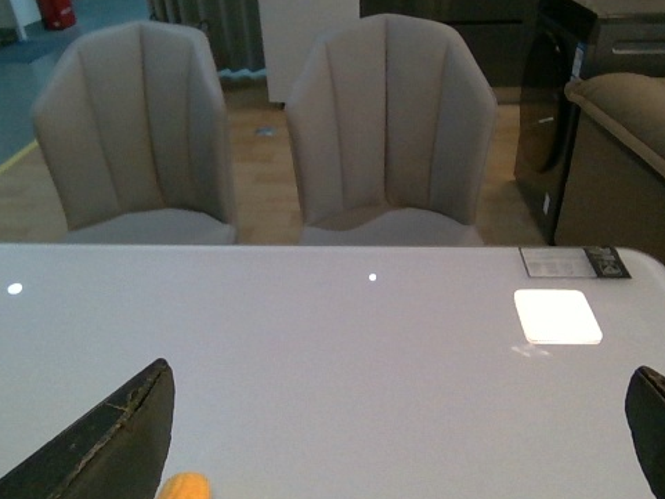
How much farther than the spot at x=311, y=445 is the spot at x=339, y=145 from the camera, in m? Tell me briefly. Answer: Something like 0.687 m.
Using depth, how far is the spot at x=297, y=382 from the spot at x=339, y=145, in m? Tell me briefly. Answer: 0.713 m or so.
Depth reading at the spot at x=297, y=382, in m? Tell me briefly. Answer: 0.601 m, roughly.
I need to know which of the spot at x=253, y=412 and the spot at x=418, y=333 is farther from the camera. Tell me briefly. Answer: The spot at x=418, y=333.
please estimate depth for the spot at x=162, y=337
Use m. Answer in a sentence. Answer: The depth is 0.679 m.
